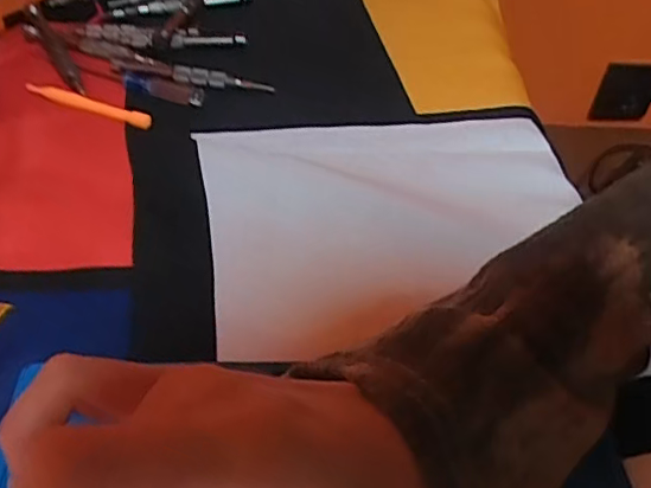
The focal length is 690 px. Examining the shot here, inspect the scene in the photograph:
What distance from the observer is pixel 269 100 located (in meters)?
0.423

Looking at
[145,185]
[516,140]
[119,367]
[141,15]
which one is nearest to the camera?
[119,367]

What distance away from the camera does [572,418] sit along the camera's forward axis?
0.237 metres

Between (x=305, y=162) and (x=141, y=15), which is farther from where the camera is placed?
(x=141, y=15)

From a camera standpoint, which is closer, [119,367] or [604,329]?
[119,367]

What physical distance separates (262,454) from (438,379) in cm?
8.3

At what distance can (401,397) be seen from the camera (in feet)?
0.663

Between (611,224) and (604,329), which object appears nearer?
(604,329)

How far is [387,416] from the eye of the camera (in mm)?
196

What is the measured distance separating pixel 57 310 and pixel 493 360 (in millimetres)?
188

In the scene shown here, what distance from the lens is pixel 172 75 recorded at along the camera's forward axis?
42.6cm

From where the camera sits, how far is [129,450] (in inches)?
5.10

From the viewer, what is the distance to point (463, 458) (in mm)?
204

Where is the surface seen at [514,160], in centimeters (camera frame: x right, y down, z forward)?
(10.7, -4.7, 39.1)

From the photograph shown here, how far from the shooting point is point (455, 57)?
1.564 feet

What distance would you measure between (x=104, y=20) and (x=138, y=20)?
0.022 metres

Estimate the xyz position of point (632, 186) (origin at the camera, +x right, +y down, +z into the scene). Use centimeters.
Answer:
(13.8, -2.6, 30.9)

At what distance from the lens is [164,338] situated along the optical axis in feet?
0.970

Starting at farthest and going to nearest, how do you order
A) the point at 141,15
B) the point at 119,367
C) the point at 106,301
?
1. the point at 141,15
2. the point at 106,301
3. the point at 119,367

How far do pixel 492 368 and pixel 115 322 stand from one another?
16.4 centimetres

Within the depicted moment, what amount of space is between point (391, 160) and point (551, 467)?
19.4cm

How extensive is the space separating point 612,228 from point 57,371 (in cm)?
21.8

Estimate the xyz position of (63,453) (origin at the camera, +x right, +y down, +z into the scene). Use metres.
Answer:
(-0.047, 0.037, 0.123)
